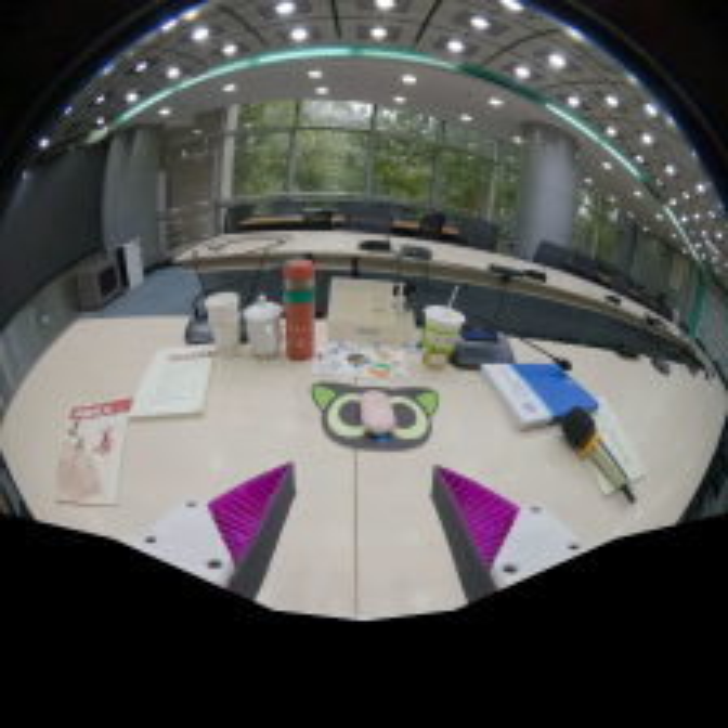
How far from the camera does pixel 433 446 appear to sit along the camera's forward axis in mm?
462

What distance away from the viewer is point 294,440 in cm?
44.8

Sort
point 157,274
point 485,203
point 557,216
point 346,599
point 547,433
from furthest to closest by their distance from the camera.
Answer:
1. point 485,203
2. point 157,274
3. point 557,216
4. point 547,433
5. point 346,599

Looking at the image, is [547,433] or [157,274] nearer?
[547,433]

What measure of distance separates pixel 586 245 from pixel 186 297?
8398 mm

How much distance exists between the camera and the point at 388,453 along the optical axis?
1.455 ft

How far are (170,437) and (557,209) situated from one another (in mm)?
4610

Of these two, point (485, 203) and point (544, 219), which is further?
point (485, 203)

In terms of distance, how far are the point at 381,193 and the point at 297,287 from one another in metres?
5.002

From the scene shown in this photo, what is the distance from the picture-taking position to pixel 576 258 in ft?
11.144

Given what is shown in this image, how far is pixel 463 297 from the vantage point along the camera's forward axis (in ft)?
8.137

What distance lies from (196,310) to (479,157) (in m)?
5.861

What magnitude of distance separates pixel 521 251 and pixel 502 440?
13.668 ft

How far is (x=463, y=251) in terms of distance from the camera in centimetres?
216.5

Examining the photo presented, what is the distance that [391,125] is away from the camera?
12.277 ft

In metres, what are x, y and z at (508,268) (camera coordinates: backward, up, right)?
(-1.736, 0.666, 1.011)

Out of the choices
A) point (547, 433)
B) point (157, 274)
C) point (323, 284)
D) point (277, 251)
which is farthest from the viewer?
point (157, 274)

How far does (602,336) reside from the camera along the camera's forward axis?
2535mm

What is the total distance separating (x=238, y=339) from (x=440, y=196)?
17.650ft

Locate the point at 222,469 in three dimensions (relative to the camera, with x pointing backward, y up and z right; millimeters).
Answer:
(-376, -164, -218)

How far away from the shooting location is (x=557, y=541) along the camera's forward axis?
6.7 centimetres

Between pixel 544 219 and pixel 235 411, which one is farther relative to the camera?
pixel 544 219

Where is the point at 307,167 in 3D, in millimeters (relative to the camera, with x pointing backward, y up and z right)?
(-4112, 3486, -1022)
